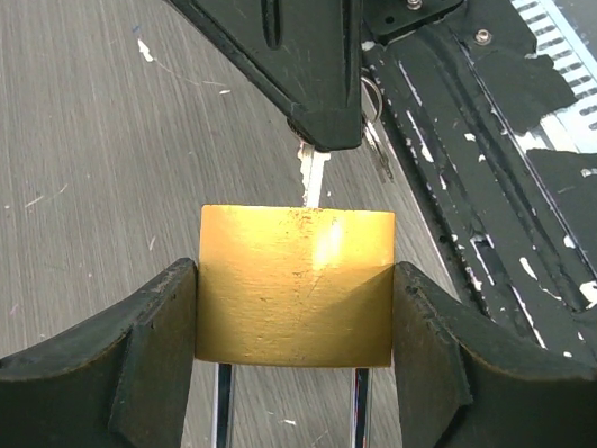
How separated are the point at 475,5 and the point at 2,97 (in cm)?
39.4

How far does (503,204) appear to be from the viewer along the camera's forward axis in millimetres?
288

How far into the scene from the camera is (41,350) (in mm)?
81

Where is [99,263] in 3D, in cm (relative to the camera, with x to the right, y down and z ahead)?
(-14.0, 2.8, 34.1)

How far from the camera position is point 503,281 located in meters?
0.275

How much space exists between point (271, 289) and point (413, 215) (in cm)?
18.3

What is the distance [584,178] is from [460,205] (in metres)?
0.070

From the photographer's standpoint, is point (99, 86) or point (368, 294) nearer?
point (368, 294)

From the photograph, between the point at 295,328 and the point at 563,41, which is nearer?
the point at 295,328

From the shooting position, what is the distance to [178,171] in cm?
35.1

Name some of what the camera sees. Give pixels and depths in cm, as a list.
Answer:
- padlock [296, 286]: 13.6 cm
- shackle [222, 424]: 14.2 cm

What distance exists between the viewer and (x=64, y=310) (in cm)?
33.6

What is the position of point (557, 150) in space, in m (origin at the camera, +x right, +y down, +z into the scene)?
(0.155, -0.044, 0.289)

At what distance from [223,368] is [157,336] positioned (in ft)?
0.155

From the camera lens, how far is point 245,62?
0.423 feet

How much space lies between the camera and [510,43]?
31.7cm

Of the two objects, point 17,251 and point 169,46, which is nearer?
point 17,251

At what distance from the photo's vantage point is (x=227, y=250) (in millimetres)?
138
